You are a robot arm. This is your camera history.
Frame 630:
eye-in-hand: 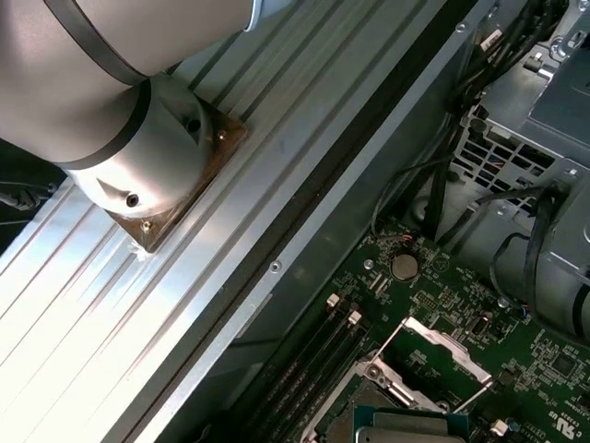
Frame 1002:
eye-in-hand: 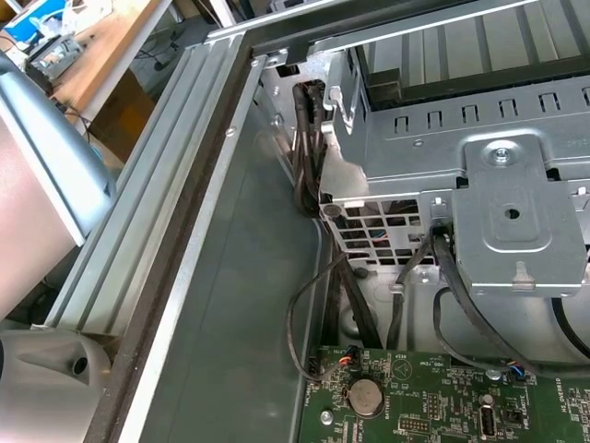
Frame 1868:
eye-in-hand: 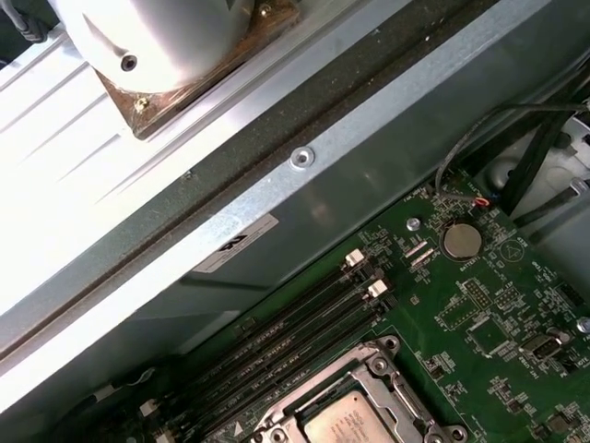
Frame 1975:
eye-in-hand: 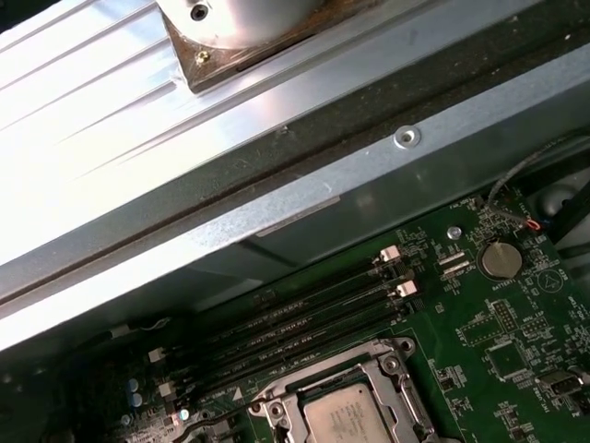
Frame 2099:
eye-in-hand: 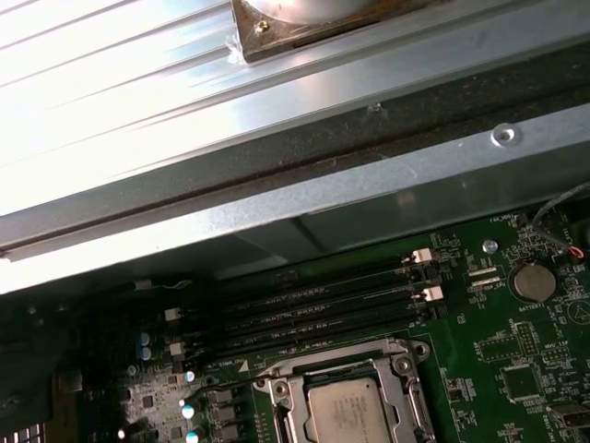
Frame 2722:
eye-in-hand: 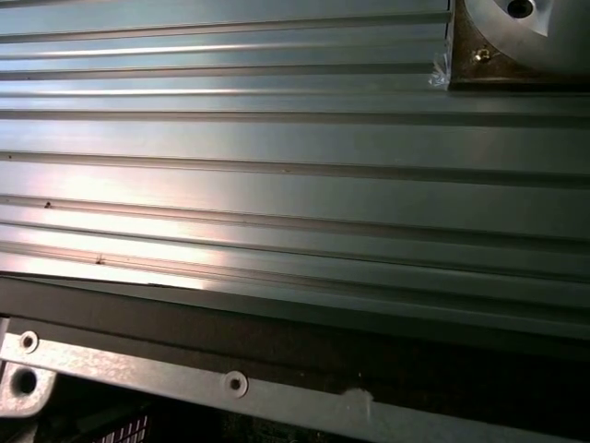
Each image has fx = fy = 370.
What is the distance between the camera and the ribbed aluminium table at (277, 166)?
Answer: about 10.4 in
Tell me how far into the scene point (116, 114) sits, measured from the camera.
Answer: about 11.8 in
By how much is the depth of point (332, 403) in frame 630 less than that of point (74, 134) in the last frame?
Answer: 4.0 in
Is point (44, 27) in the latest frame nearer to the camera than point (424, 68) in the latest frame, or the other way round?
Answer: point (424, 68) in the latest frame
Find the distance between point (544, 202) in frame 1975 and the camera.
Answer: about 7.5 in
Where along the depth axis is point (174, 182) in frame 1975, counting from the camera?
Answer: about 3.3 in
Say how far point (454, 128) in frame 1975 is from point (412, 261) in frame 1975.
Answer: about 5.0 in
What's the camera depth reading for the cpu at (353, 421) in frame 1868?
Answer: about 7.3 in
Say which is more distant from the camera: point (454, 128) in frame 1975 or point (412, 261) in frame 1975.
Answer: point (412, 261) in frame 1975
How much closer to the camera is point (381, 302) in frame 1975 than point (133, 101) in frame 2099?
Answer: 2.6 in
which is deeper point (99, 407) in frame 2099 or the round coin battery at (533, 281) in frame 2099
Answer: point (99, 407) in frame 2099
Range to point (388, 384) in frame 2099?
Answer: about 7.3 in
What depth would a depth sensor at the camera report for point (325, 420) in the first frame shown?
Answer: about 8.0 in
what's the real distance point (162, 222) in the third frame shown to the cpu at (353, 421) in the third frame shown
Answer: about 6.1 in
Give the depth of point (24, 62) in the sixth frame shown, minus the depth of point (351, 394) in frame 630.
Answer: 5.0 in
